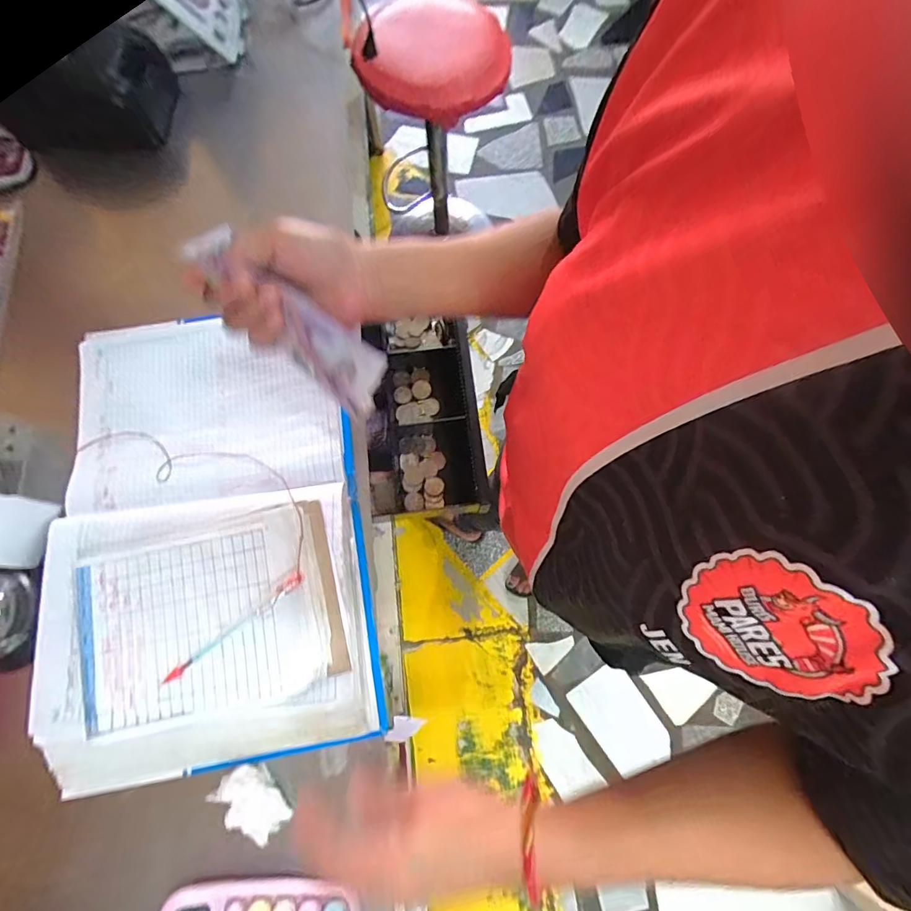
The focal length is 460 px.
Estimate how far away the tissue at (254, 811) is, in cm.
37.5
